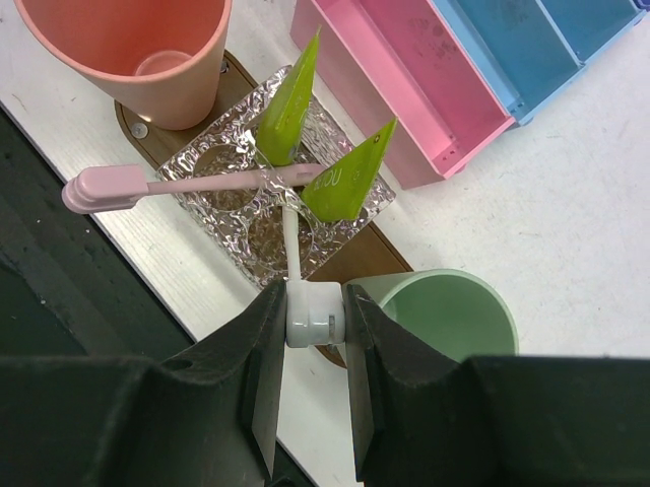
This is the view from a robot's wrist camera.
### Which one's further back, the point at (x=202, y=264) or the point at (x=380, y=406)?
The point at (x=202, y=264)

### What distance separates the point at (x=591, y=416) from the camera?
Roughly 3.1 centimeters

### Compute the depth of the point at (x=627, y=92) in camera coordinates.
Roughly 40.4 centimeters

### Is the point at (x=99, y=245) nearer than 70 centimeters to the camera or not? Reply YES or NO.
YES

